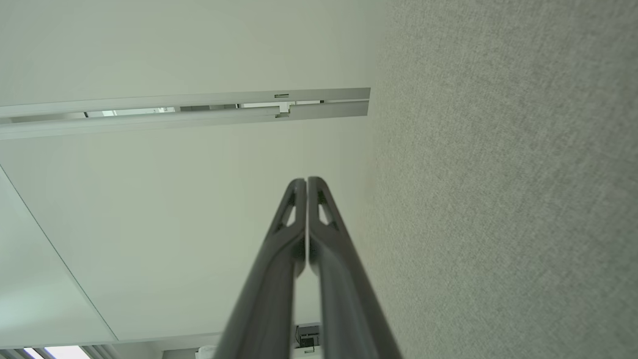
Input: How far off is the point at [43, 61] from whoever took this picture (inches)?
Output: It's roughly 23.5 in from the lens.
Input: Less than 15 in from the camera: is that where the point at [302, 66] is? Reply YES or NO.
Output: NO.
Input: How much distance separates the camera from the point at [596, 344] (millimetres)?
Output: Around 138 mm.
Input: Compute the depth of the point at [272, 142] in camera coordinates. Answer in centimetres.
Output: Roughly 80.2 cm from the viewpoint.
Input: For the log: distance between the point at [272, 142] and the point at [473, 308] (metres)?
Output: My estimate is 0.656 m.
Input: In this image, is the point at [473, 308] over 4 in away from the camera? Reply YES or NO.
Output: YES.
